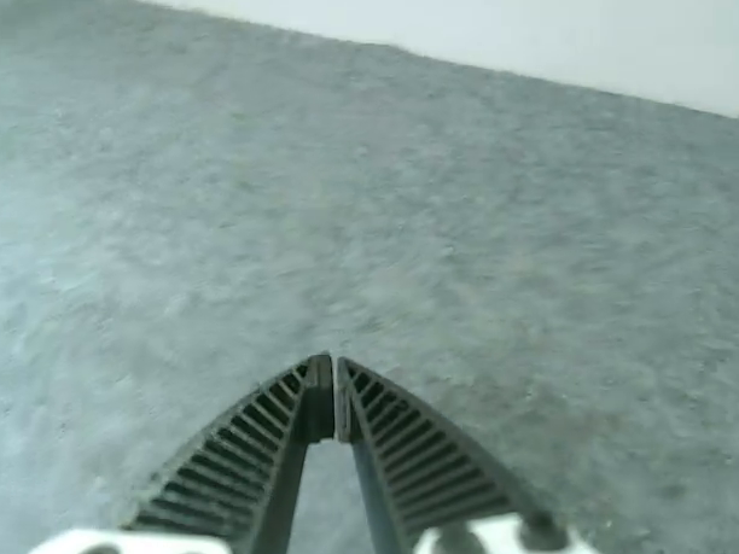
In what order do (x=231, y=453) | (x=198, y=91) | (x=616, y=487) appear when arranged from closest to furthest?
1. (x=231, y=453)
2. (x=616, y=487)
3. (x=198, y=91)

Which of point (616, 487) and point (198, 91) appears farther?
point (198, 91)

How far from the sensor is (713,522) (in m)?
0.270

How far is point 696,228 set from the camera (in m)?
0.351

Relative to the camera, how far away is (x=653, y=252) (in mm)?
339

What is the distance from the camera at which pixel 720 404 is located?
0.980ft

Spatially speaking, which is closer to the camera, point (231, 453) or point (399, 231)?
point (231, 453)

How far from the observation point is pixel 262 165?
36.1 cm

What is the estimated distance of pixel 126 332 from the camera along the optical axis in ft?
0.934

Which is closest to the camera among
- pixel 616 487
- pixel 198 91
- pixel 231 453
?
pixel 231 453

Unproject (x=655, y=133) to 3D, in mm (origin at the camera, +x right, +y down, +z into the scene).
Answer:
(196, -99, 383)

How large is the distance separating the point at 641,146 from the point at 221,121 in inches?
11.41

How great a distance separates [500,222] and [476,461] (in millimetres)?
270

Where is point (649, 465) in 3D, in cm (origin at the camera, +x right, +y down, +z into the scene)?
(13.9, 9.4, 27.8)

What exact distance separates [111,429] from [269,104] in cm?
24.2

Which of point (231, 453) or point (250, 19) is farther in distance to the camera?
point (250, 19)

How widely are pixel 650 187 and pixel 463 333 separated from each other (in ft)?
0.548

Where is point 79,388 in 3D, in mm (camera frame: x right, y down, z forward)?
(-143, 55, 268)

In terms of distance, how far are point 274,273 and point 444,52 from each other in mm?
245

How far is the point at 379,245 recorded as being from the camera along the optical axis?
32.8cm

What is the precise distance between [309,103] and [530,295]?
205mm

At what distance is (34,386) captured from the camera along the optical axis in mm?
265

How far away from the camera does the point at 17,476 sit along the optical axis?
0.247m
